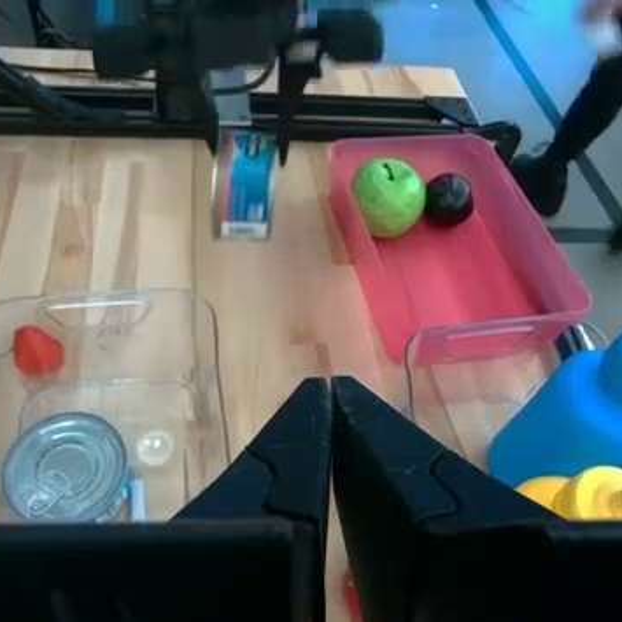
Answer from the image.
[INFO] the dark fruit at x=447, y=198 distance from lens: 61.0 centimeters
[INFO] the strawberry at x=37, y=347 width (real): 3.9 centimeters
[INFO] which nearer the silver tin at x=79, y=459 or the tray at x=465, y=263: The silver tin
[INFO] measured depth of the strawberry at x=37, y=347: 46.6 centimeters
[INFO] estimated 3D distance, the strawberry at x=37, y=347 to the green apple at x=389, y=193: 35.6 centimeters
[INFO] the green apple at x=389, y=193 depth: 57.1 centimeters
